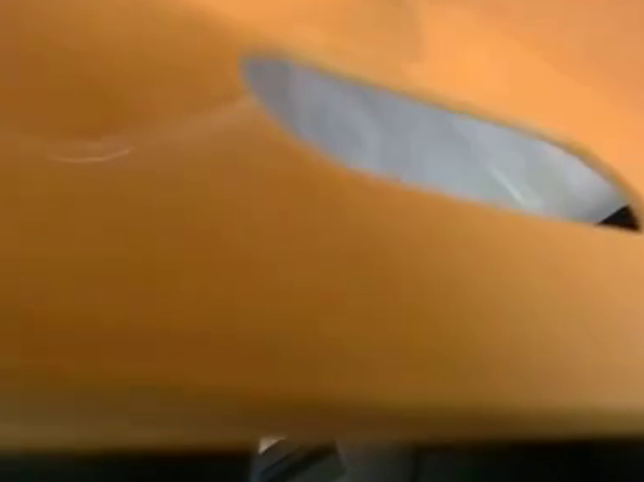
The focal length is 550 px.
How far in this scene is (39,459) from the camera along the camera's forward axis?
0.105 feet

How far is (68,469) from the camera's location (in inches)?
1.27

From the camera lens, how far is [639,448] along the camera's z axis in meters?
0.038

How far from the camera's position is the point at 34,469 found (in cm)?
3.2
